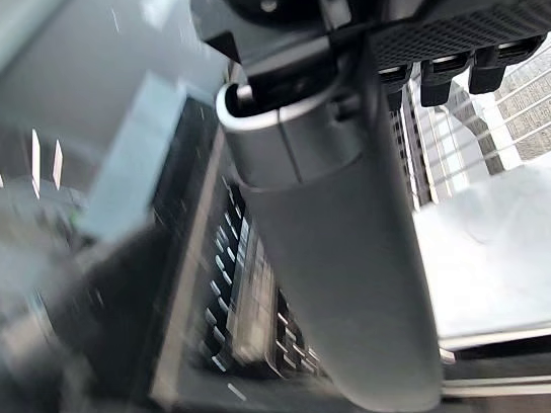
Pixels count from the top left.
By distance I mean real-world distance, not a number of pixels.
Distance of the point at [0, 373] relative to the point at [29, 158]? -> 11.6 centimetres.
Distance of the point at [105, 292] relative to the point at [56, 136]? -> 10.6 centimetres.
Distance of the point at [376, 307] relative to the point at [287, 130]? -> 4.3 centimetres.
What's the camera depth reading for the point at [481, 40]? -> 6.2 centimetres.
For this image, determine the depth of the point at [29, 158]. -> 19.2 centimetres.
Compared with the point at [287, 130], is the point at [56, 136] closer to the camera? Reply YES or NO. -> NO.
